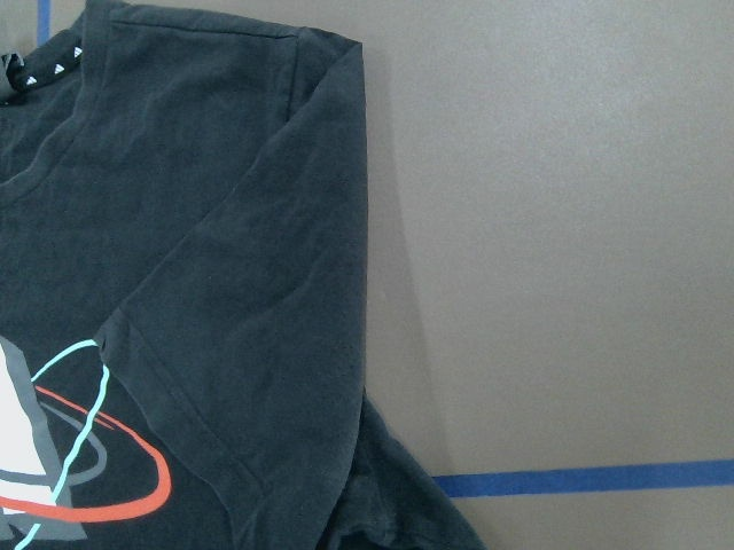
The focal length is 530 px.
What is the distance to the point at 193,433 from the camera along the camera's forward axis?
0.265 m

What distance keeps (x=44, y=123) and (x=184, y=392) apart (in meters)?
0.193

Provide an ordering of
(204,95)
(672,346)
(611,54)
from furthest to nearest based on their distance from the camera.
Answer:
(204,95)
(611,54)
(672,346)

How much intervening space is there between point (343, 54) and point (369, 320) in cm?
13.8

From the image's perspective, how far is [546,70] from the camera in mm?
252

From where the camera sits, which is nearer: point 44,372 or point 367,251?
point 367,251

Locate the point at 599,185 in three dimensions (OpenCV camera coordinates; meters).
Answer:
(0.104, -0.040, 0.238)

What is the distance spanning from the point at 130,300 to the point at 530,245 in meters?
0.211

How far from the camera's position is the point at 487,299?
24.4 cm

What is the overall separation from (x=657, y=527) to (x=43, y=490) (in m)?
0.305

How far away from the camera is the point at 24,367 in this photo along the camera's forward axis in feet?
0.996

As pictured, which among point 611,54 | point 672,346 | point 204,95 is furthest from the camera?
point 204,95

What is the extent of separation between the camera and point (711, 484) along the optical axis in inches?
8.29

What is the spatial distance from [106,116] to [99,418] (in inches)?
6.85

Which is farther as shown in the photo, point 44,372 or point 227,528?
point 44,372

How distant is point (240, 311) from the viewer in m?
0.269

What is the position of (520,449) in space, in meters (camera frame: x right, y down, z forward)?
(0.066, 0.077, 0.231)

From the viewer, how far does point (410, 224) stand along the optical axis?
0.851 ft

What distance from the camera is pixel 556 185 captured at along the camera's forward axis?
9.57 inches

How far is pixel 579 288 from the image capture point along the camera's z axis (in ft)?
0.768

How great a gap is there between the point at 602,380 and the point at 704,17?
6.65 inches

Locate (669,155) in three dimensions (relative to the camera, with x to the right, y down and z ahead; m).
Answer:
(0.132, -0.052, 0.232)

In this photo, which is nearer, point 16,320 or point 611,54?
point 611,54
